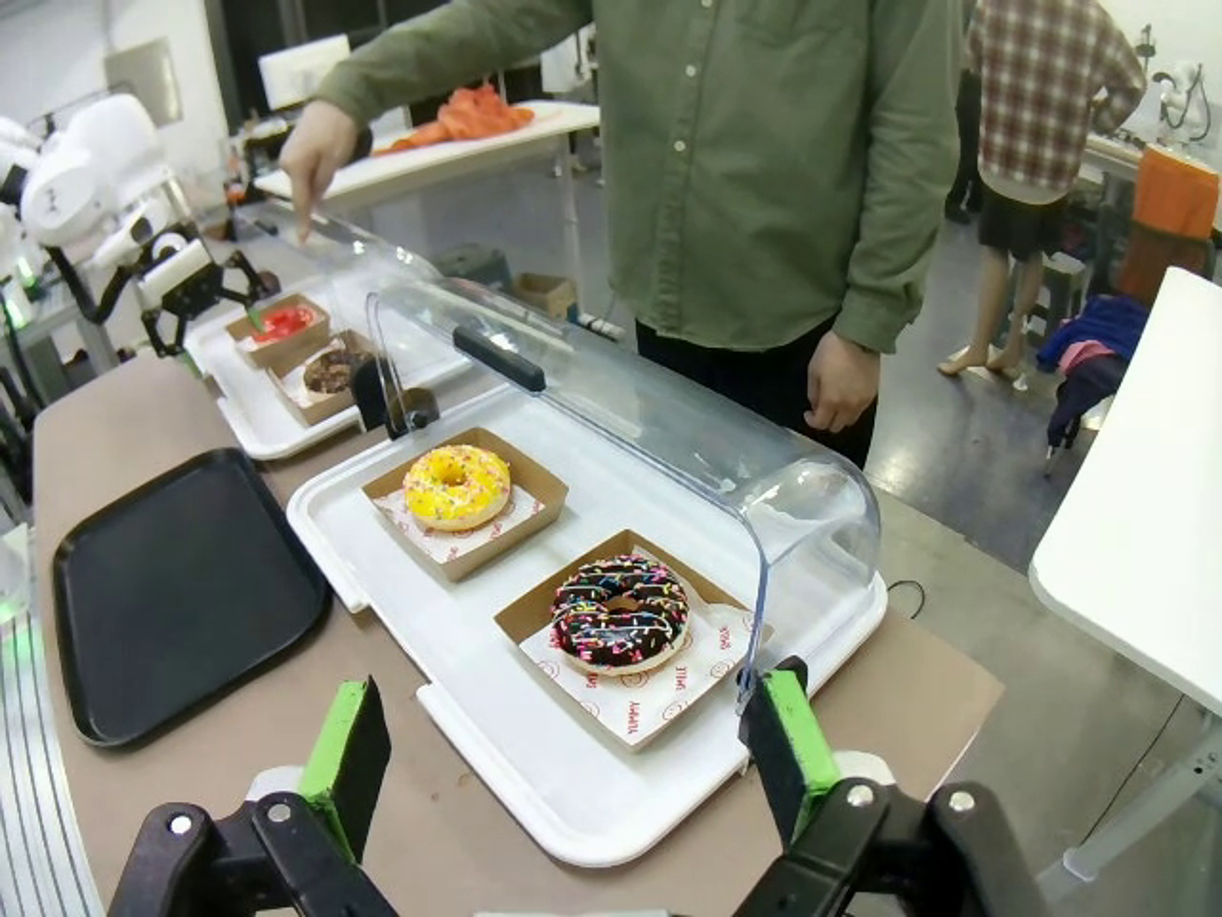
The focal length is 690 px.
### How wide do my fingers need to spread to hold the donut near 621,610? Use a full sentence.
The donut near 621,610 has a width of 9.1 cm.

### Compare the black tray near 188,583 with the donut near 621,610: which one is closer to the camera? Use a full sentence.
Between the black tray near 188,583 and the donut near 621,610, the one more in the foreground is the donut.

